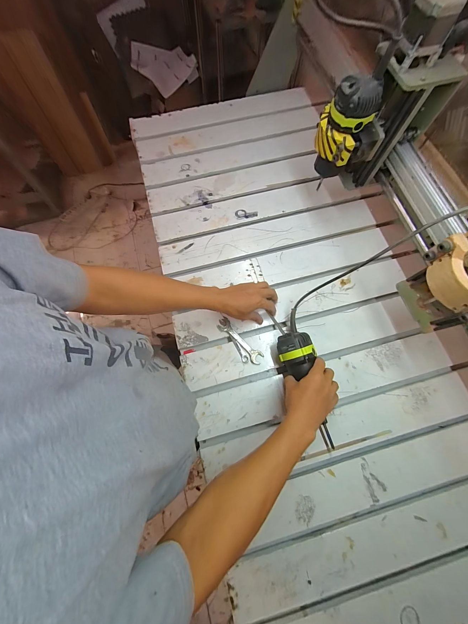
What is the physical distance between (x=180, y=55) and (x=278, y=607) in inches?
91.12

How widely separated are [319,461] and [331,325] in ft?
0.997

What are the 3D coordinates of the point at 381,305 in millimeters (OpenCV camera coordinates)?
(377, -18, 607)

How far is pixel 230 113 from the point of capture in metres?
0.798

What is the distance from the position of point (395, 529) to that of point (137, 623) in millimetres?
516

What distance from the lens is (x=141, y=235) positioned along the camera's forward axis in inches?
62.80

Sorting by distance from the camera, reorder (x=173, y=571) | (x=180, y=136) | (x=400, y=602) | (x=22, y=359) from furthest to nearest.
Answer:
(x=180, y=136)
(x=400, y=602)
(x=173, y=571)
(x=22, y=359)

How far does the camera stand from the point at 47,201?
4.962 ft

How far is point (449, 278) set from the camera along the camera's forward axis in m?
0.305

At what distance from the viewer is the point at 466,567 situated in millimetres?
450

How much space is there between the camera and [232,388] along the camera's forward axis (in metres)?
0.553

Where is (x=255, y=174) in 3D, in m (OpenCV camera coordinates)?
(0.068, -0.425, 0.728)

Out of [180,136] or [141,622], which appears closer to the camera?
[141,622]

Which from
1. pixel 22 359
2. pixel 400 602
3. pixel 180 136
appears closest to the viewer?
pixel 22 359

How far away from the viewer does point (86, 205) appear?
1597 millimetres

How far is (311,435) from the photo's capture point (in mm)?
387

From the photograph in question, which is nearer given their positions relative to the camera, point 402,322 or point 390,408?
point 390,408

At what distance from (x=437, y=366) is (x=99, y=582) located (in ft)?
2.305

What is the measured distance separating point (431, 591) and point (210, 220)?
0.918 meters

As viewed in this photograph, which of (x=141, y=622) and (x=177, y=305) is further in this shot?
(x=177, y=305)

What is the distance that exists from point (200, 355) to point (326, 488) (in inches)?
15.04

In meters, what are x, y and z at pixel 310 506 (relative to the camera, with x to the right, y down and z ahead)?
(0.154, 0.391, 0.480)

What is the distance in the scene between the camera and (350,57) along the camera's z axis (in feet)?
2.334
